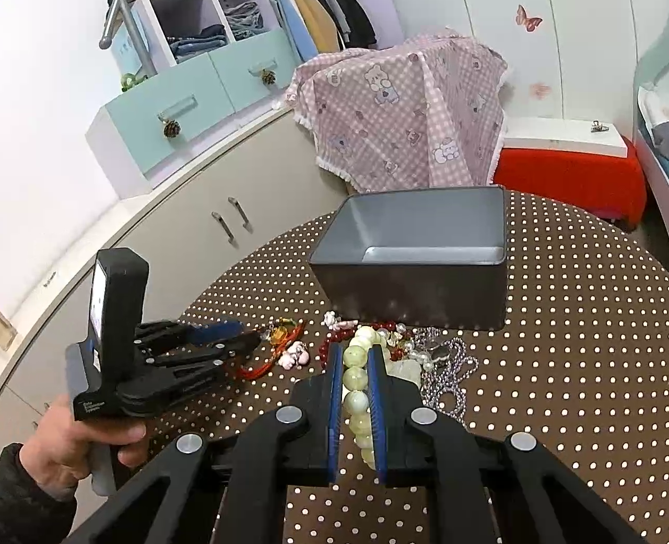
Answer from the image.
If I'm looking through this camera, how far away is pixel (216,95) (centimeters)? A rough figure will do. 85
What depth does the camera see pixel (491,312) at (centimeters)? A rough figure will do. 21
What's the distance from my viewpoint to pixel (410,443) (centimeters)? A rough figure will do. 7
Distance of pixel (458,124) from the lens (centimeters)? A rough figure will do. 85
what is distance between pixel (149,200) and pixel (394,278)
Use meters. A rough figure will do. 0.72
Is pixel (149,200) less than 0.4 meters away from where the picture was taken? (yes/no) No
